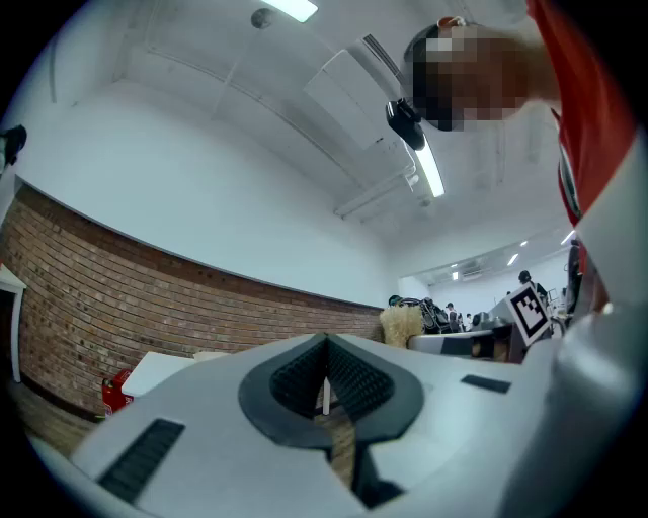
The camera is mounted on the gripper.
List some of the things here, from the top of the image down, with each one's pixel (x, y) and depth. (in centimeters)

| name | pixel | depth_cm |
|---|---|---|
| black backpack | [434, 321] | 145.6 |
| beige fluffy object | [399, 324] | 15.6 |

